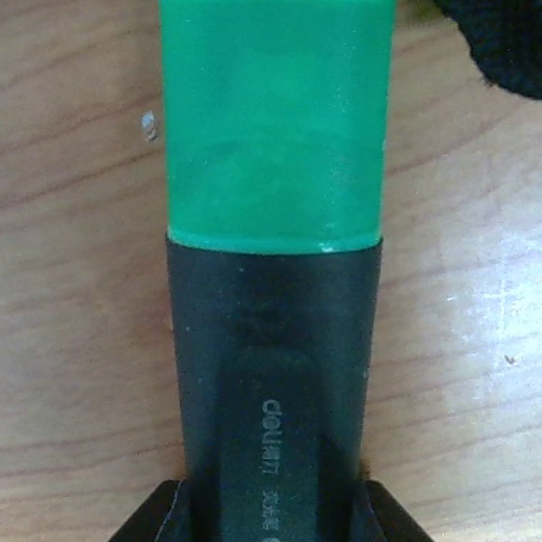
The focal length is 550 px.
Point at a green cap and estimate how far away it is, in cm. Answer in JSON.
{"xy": [278, 59], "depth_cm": 5.9}
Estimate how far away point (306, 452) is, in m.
0.077
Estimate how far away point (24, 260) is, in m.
0.083
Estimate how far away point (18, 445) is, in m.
0.095
